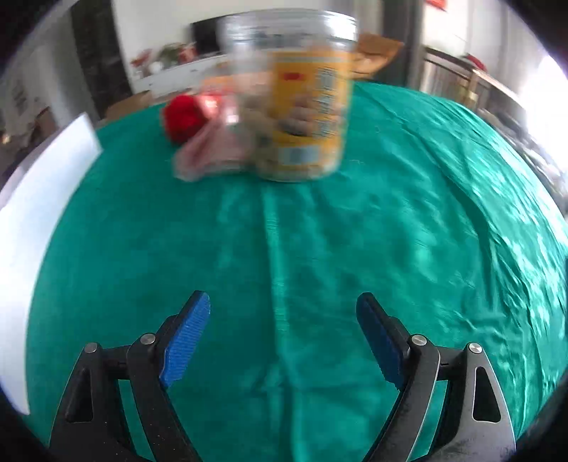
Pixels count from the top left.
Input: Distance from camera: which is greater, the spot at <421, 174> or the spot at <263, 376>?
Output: The spot at <421, 174>.
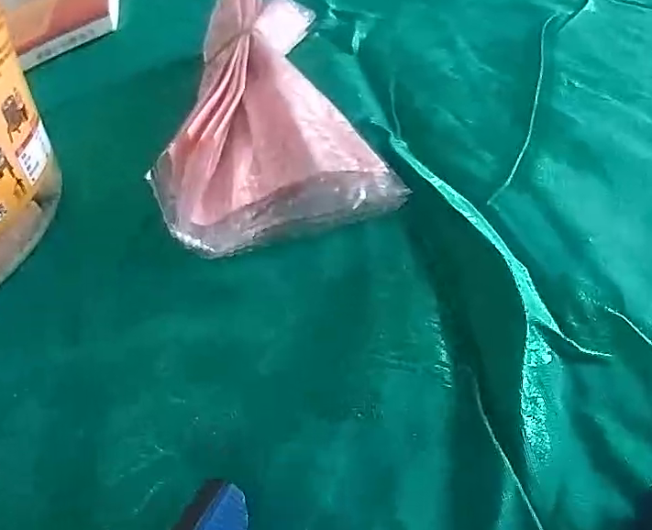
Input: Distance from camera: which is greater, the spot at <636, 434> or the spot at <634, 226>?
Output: The spot at <634, 226>.
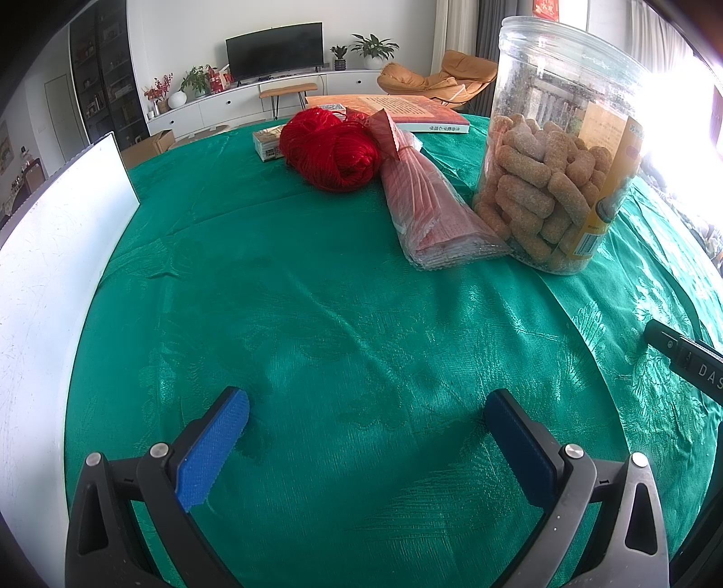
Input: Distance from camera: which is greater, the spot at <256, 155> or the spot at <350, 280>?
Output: The spot at <256, 155>.
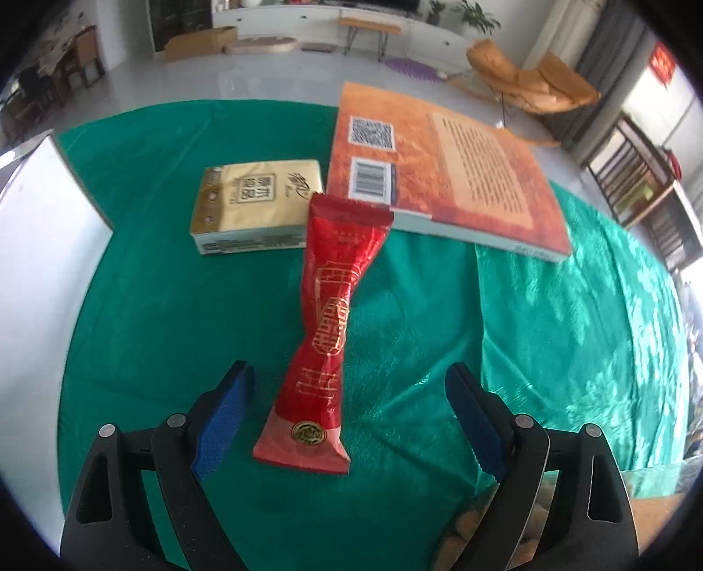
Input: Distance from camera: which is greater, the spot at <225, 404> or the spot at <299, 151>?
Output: The spot at <299, 151>.
